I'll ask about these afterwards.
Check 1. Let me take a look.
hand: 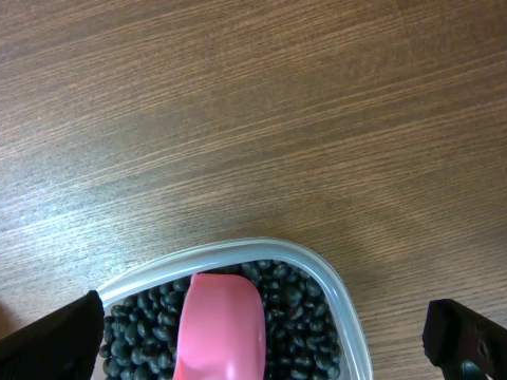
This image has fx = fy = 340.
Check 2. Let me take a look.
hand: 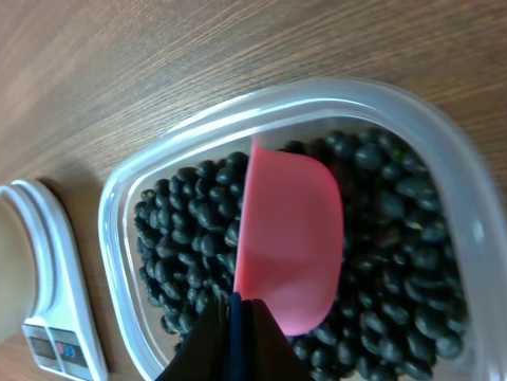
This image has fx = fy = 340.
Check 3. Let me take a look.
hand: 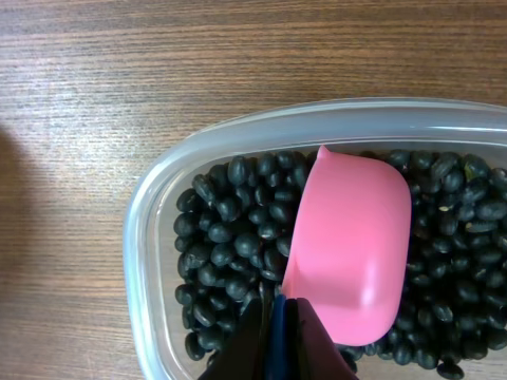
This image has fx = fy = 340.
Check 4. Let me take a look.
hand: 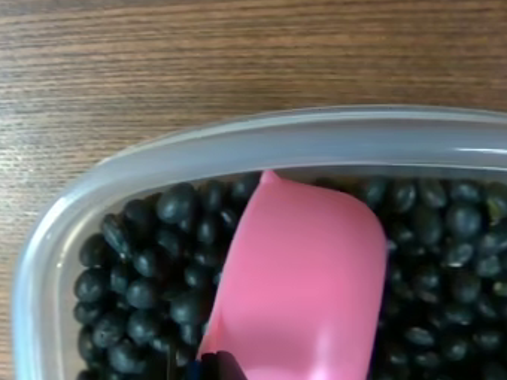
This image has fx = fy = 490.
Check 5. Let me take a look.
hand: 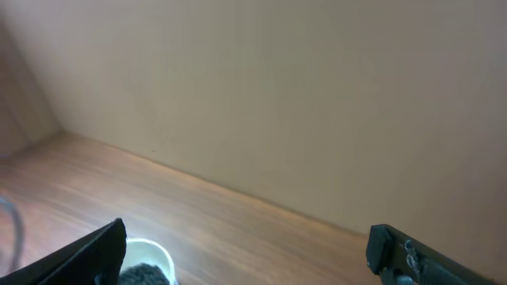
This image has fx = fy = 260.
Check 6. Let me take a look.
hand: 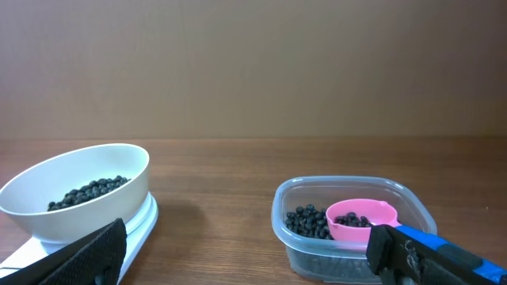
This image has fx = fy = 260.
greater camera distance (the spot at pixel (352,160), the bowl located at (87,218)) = spot at pixel (352,160)
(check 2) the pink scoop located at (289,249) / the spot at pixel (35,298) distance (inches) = 11.9
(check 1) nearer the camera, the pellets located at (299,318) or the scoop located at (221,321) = scoop
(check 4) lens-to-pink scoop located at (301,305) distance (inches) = 4.9
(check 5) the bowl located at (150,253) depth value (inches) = 18.0
